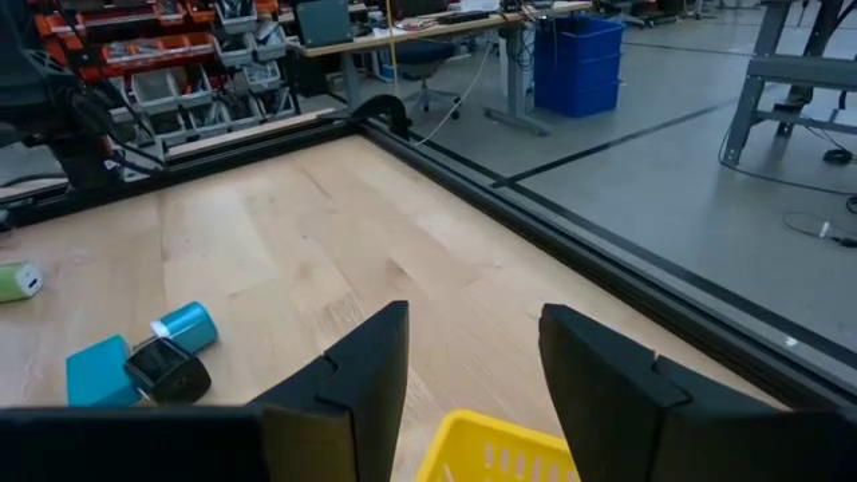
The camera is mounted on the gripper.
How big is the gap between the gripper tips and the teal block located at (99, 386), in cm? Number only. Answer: 28.8
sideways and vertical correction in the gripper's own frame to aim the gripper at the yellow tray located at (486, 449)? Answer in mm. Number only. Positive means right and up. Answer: (14, -94)
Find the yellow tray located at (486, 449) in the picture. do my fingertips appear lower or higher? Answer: higher
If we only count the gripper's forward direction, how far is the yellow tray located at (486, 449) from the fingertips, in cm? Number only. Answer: 5.1
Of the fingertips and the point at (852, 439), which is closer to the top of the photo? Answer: the fingertips
